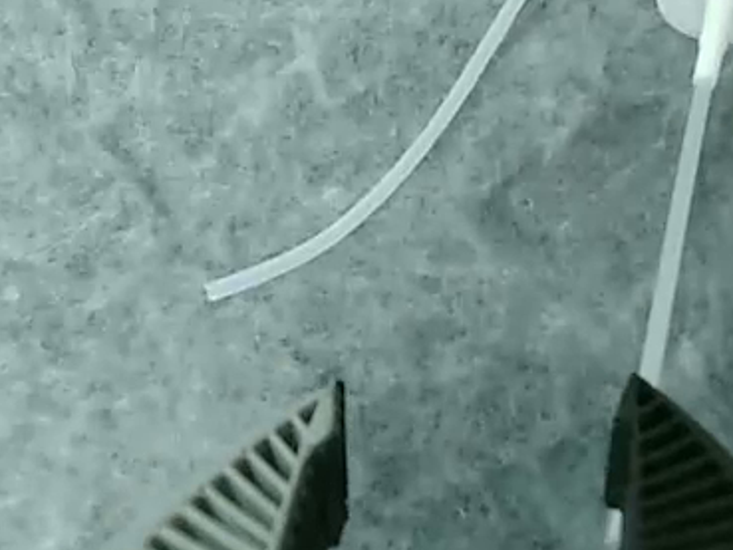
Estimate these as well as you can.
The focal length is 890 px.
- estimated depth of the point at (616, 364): 16.1 cm.
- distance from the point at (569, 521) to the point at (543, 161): 6.8 cm.
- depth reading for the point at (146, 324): 17.7 cm.
